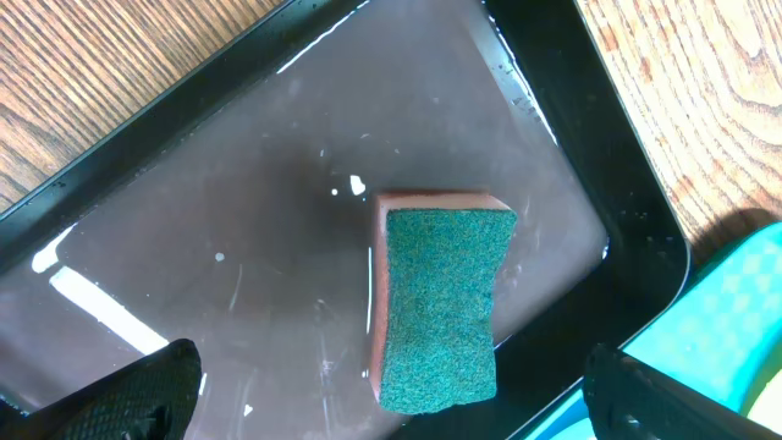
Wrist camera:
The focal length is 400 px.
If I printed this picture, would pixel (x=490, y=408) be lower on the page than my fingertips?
Yes
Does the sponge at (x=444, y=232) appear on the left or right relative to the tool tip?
Right
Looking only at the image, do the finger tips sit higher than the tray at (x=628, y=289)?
No
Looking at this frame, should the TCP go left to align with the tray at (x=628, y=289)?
No
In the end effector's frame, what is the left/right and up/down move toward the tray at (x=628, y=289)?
Right: 11.6 centimeters and down: 4.2 centimeters
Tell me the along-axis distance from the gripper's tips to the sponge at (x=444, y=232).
6.8 centimeters
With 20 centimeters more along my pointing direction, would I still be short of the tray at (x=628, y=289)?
No
